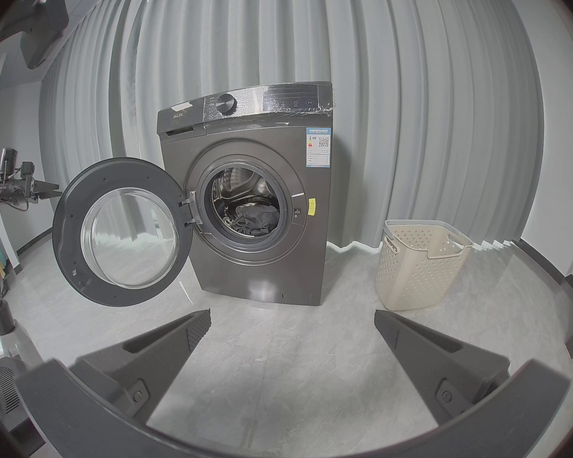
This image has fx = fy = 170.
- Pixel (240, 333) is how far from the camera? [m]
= 0.636
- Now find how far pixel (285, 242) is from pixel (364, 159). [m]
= 0.740
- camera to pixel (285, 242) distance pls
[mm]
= 607
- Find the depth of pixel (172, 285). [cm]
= 86.3
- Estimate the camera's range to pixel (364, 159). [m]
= 0.940
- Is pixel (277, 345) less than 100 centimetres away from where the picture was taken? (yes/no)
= Yes.
